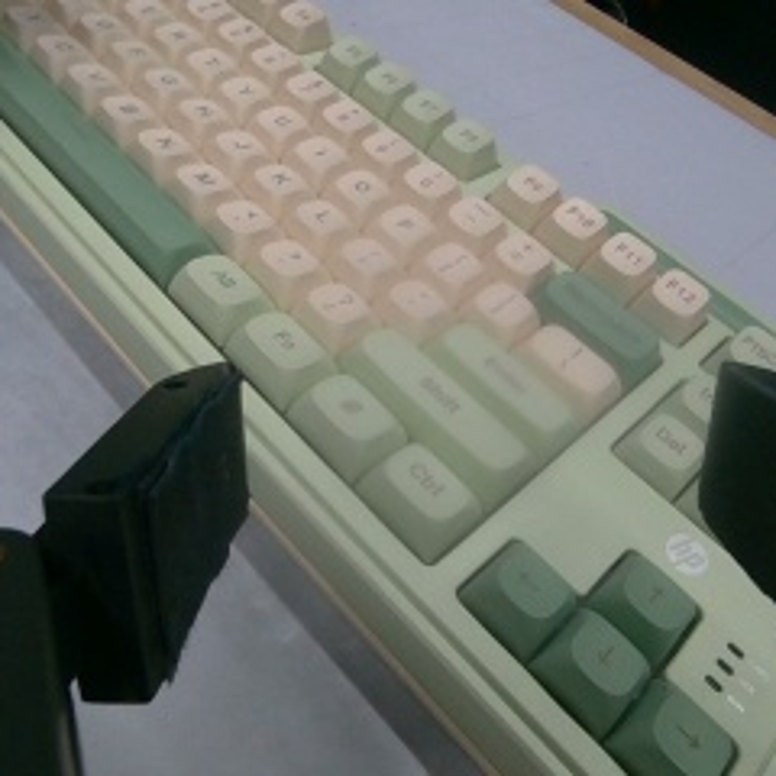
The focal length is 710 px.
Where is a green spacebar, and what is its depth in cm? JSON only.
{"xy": [140, 218], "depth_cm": 17.8}
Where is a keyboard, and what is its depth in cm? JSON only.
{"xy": [292, 227], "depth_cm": 19.3}
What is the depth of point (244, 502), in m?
0.10
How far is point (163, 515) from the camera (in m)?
0.07
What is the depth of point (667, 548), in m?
0.16
